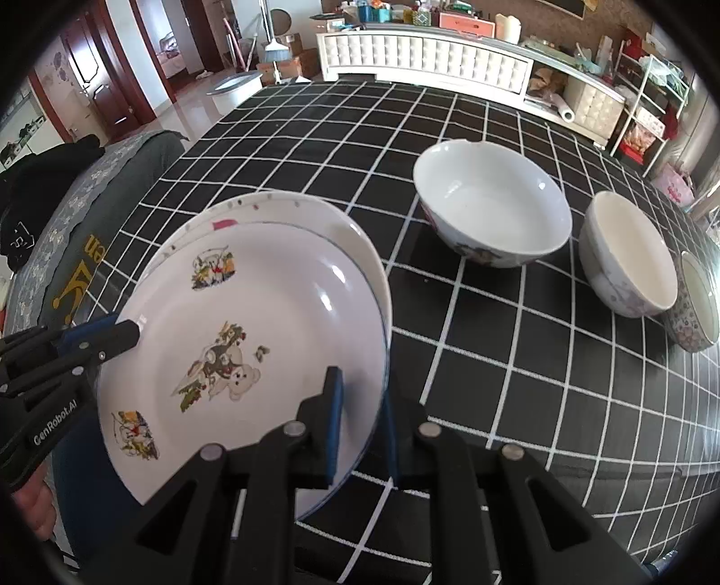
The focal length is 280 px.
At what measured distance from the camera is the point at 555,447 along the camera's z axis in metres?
0.135

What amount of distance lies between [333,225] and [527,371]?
160 mm

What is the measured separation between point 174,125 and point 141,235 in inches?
82.47

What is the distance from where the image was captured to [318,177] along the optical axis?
25.0 centimetres

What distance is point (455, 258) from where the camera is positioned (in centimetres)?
20.0

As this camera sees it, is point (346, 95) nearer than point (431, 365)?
No

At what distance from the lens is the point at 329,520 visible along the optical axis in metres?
0.130

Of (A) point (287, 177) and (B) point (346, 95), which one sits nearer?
(A) point (287, 177)

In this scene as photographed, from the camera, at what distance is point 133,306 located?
0.471ft

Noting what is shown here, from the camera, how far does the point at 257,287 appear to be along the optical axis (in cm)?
16.5

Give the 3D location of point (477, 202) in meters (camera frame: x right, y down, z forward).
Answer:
(0.092, -0.082, 0.194)

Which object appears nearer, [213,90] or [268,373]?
[268,373]

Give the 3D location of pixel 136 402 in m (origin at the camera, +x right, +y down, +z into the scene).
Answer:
(-0.147, 0.064, 0.127)

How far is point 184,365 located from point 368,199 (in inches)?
7.74

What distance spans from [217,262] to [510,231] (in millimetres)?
216

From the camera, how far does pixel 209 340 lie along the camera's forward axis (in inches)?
6.03

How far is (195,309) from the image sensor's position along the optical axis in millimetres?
163

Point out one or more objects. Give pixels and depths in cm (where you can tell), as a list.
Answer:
- large white bowl (491, 203): 19.3 cm
- small flowered bowl (695, 301)
- medium white bowl (630, 256)
